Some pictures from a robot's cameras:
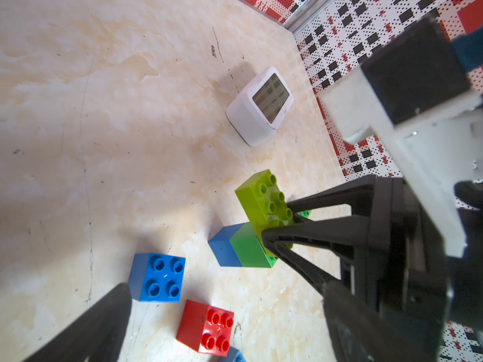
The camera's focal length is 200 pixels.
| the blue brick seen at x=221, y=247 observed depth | 0.224 m |
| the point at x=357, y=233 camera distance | 0.112 m |
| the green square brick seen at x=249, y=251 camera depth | 0.198 m |
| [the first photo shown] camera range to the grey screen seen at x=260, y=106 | 0.299 m |
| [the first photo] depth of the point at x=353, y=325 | 0.079 m |
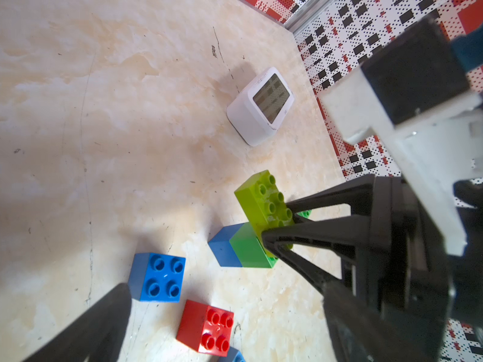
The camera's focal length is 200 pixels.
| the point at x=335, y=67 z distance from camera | 0.608 m |
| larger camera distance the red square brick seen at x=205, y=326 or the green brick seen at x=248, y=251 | the green brick |
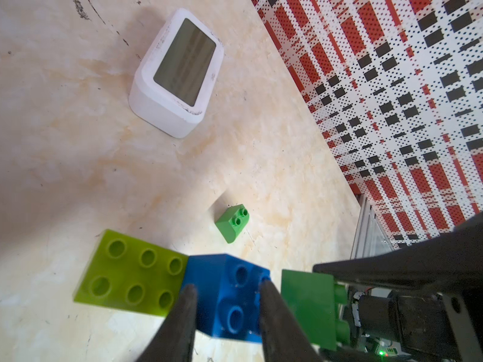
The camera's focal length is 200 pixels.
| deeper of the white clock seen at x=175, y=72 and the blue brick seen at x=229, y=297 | the white clock |
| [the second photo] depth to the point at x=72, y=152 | 0.162 m |
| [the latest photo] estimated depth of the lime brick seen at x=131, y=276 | 0.094 m |
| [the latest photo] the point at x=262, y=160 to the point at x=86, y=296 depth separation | 0.263 m |
